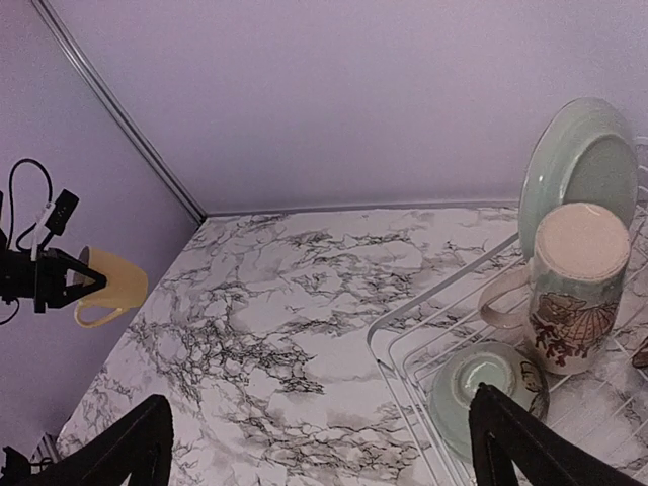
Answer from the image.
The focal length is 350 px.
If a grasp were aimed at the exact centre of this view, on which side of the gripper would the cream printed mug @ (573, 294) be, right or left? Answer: right
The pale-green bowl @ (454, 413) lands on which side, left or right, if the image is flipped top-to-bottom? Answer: right
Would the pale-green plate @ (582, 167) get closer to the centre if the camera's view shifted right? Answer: yes
